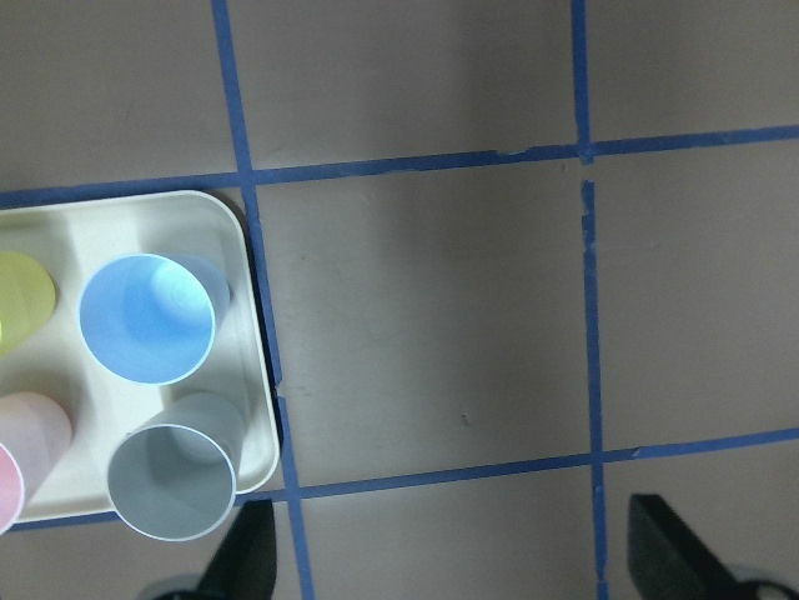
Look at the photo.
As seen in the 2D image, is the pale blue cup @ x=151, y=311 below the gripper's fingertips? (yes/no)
No.
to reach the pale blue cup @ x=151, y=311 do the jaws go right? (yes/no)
No.
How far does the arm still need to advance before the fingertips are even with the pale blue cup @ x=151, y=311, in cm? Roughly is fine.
24 centimeters.
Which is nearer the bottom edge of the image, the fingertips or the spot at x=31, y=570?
The spot at x=31, y=570.
